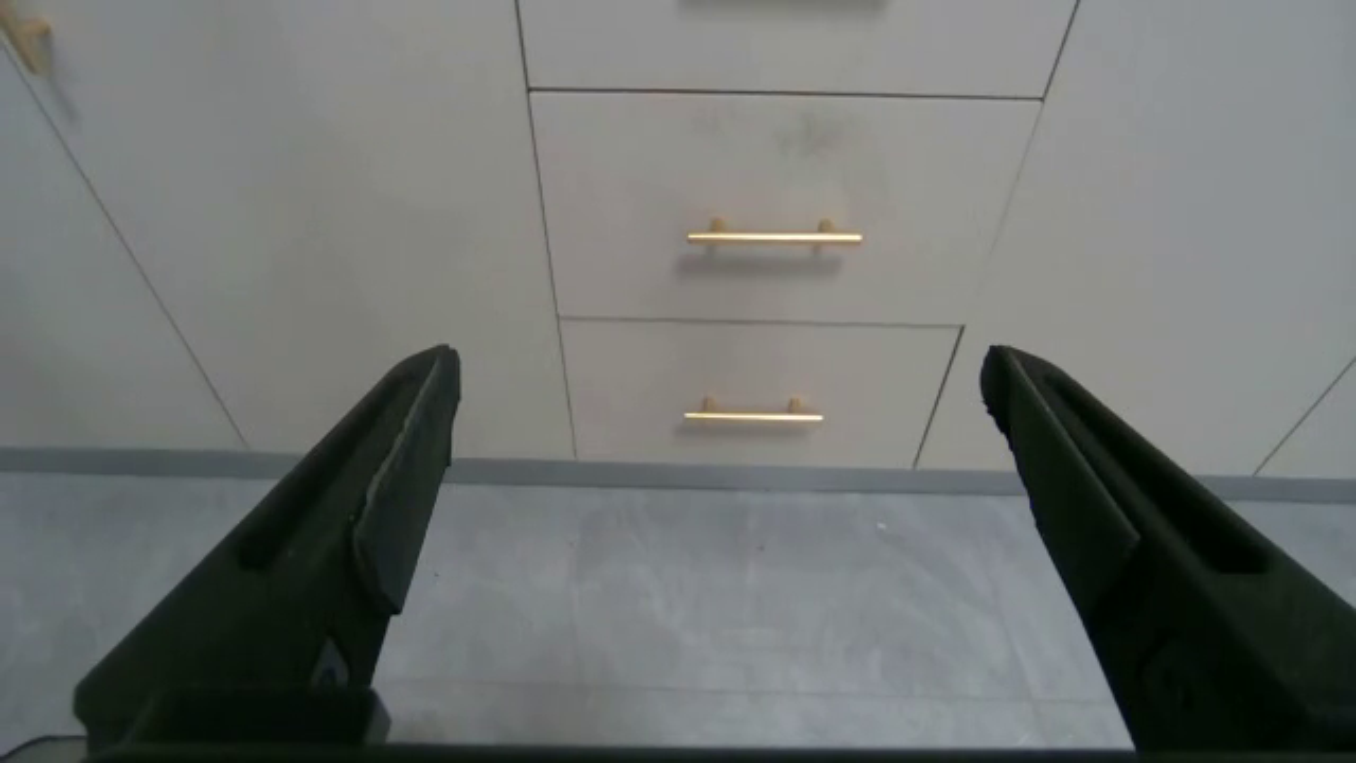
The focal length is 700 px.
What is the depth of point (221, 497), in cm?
86.2
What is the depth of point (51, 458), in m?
0.898
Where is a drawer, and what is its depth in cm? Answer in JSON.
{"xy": [897, 168], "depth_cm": 59.9}
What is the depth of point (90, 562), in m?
0.801
